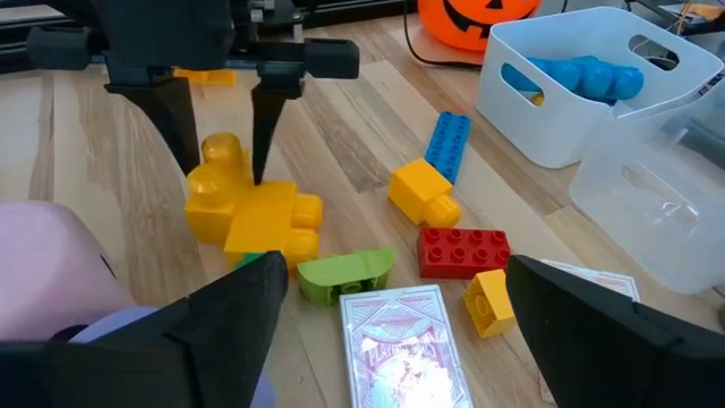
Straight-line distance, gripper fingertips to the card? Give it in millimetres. 126
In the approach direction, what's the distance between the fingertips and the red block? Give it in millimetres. 136
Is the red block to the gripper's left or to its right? right
